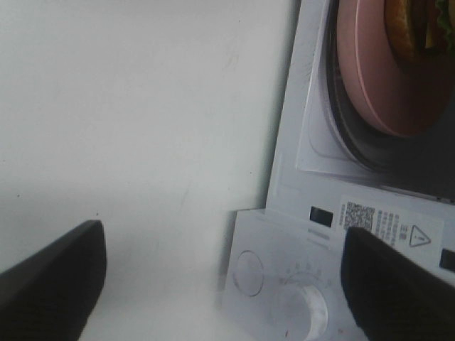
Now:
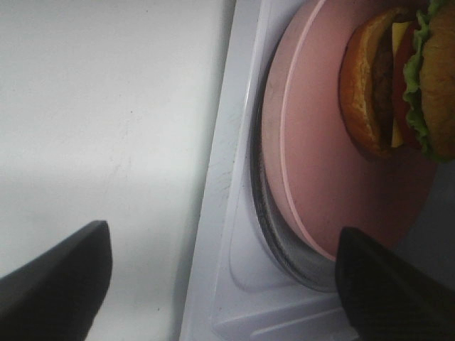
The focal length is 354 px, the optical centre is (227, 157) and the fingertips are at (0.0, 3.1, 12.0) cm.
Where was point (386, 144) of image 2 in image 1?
[420, 51]
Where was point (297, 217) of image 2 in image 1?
[364, 89]
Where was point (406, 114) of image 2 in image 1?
[437, 18]
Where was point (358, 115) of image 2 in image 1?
[400, 26]
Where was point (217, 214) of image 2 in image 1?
[299, 95]
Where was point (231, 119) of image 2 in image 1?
[310, 26]
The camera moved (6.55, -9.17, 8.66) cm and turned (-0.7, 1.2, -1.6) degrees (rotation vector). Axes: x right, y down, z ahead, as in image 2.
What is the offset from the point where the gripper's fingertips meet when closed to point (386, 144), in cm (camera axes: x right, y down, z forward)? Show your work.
Same point in image 1: (420, 51)
Lens distortion: small
Without the rotation = (420, 51) rotated by (0.7, -1.2, 1.6) degrees = (414, 53)
Parallax in y = 53 - 144 = -91 px
Pixels from centre = 53 - 157 = -104 px
Depth = (focal length * move down - pixels from centre * move ahead) / parallax = (354 * (-9.17) - (-104) * 8.66) / (-91) = (-3246.18 - (-900.64)) / (-91) = -2345.54 / (-91) = 25.8 cm
Right of the camera ~ 11.4 cm
Down from the camera ~ -0.9 cm
Offset = (right, down, depth) - fingertips = (11.4, -0.9, 25.8) - (0.0, 3.1, 12.0) = (11.4, -4.0, 13.8) cm
Between the fingers? no
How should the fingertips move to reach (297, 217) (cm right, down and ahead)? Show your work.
Same point in image 1: (364, 89)
Lens distortion: small
Without the rotation = (364, 89) rotated by (0.7, -1.2, 1.6) degrees = (358, 89)
Parallax in y = 89 - 217 = -128 px
Pixels from centre = 89 - 157 = -68 px
Depth = (focal length * move down - pixels from centre * move ahead) / parallax = (354 * (-9.17) - (-68) * 8.66) / (-128) = (-3246.18 - (-588.88)) / (-128) = -2657.3 / (-128) = 20.8 cm
Right of the camera = (x - centre x) * depth / focal length = (297 - 227) * 20.8 / 354 = 4.1 cm
Down from the camera = (y - centre y) * depth / focal length = (217 - 157) * 20.8 / 354 = 3.5 cm
Offset = (right, down, depth) - fingertips = (4.1, 3.5, 20.8) - (0.0, 3.1, 12.0) = (4.1, 0.4, 8.8) cm
Between the fingers? no
